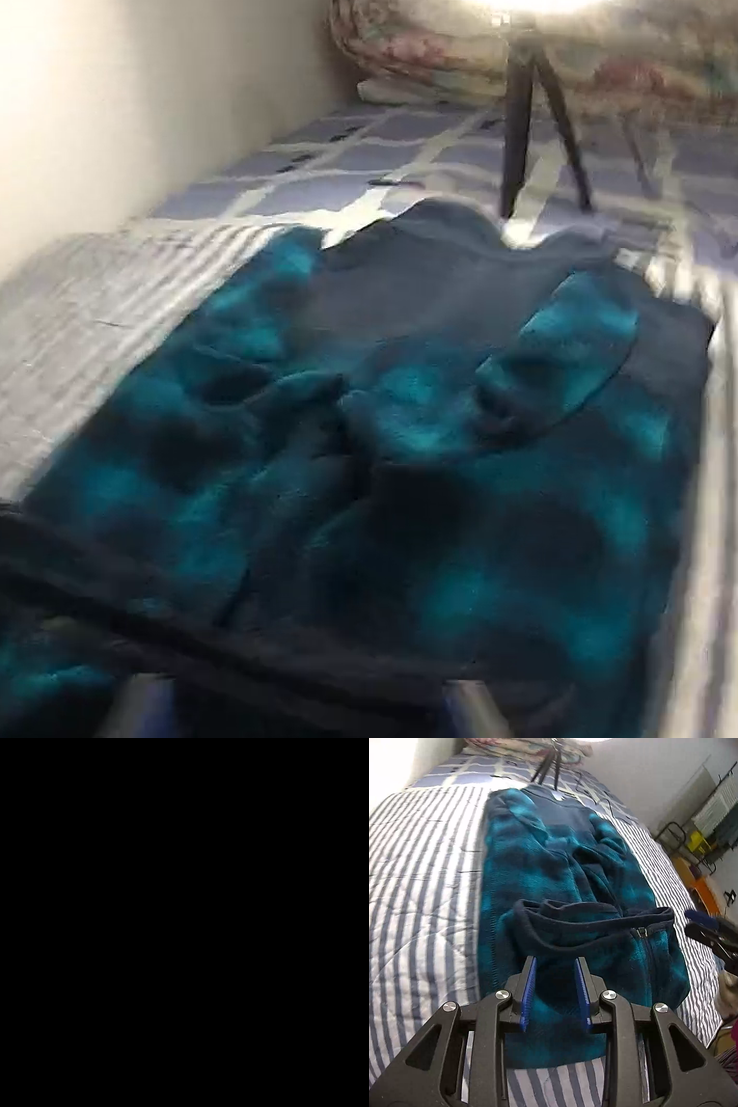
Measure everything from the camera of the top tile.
**Which is more close to camera, the small tripod seen at [518, 111] or the rolled floral quilt seen at [657, 60]? Use a full sentence.**
When the small tripod seen at [518, 111] and the rolled floral quilt seen at [657, 60] are compared by distance to the camera, the closer is the small tripod.

**Which is more close to camera, pixel [136, 117] or the jacket seen at [398, 465]? Use a full sentence.**
When pixel [136, 117] and the jacket seen at [398, 465] are compared by distance to the camera, the closer is the jacket seen at [398, 465].

**Which is more close to camera, pixel [316, 363] or pixel [662, 550]? Use a full sentence.**
When pixel [316, 363] and pixel [662, 550] are compared by distance to the camera, the closer is pixel [662, 550].

**Which is more close to camera, pixel [443, 6] or pixel [530, 498]? Use a full sentence.**
When pixel [443, 6] and pixel [530, 498] are compared by distance to the camera, the closer is pixel [530, 498].

**Which is more close to camera, pixel [461, 352] or pixel [431, 561]? Use a full sentence.**
When pixel [461, 352] and pixel [431, 561] are compared by distance to the camera, the closer is pixel [431, 561].

**Estimate the true distance between the small tripod seen at [518, 111] and the rolled floral quilt seen at [657, 60]. I need it in centimeters. Use a full sentence.**
Taking depth into account, the small tripod seen at [518, 111] and the rolled floral quilt seen at [657, 60] are 51.5 centimeters apart.

